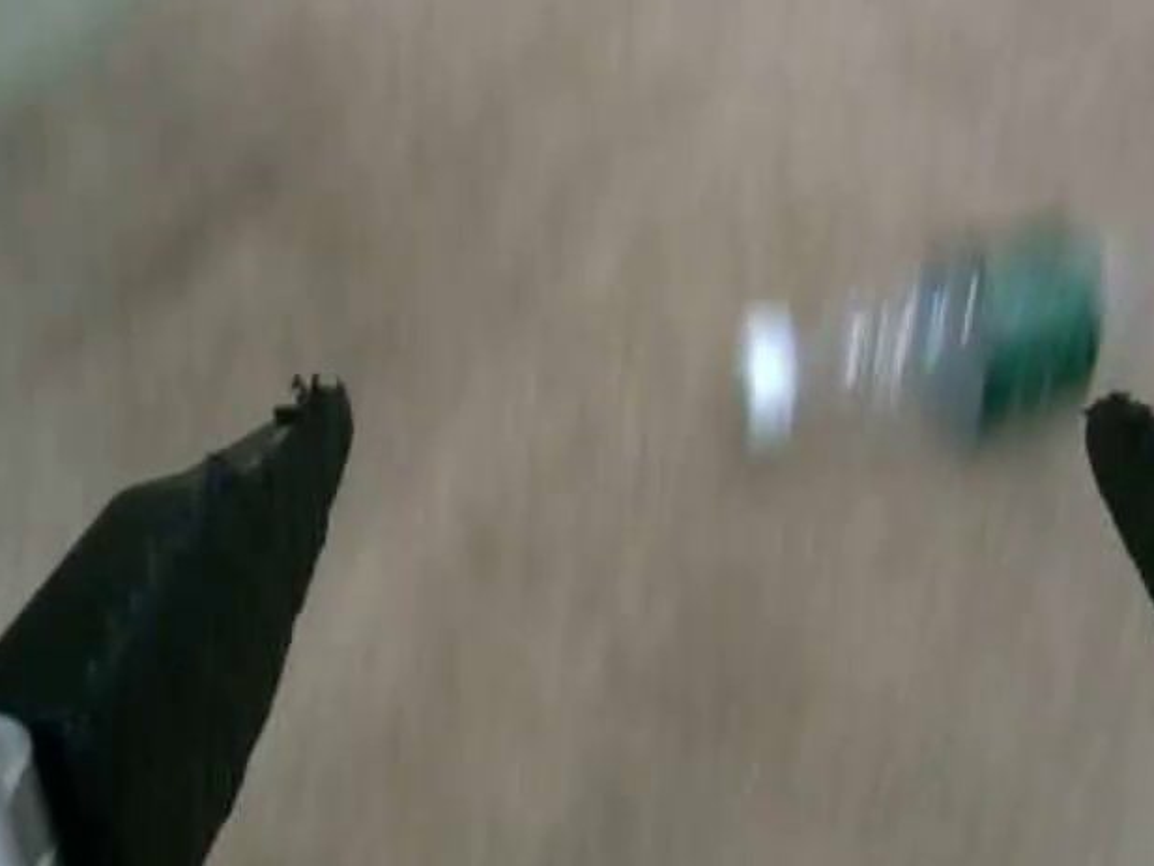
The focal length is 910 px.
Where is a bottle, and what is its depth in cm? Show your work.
Pixel: (984, 341)
Opposite edges: (745, 411), (1103, 300)
Span in the image = √((1103 - 745)² + (411 - 300)²) = 375 px
Physical span ≈ 15.0 cm
Distance from the camera = focal length · physical span / span in the image = 910 · 15.0 / 375 = 36.4 cm
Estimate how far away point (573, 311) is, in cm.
41.0
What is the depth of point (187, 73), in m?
0.466
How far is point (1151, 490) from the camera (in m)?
0.108
